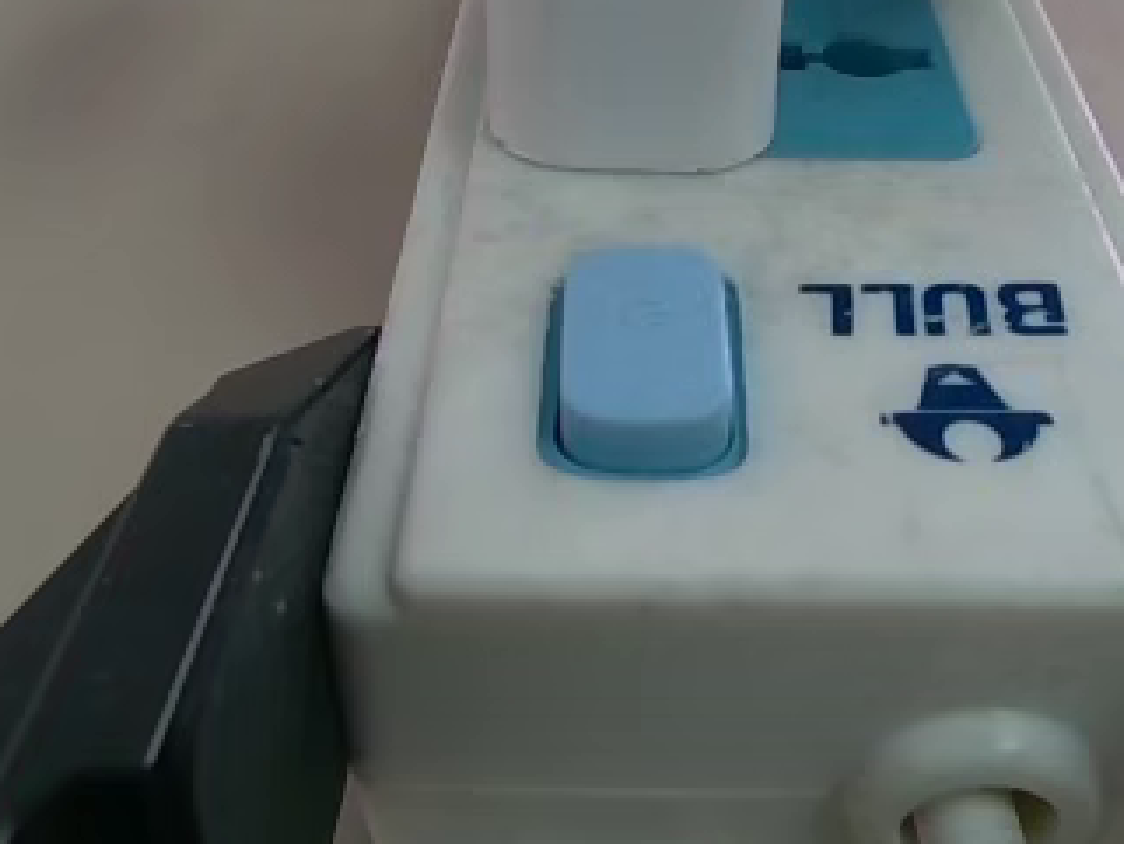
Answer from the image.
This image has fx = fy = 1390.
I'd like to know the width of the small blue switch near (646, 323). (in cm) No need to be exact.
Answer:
1 cm
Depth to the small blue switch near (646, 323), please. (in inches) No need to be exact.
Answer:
4 in
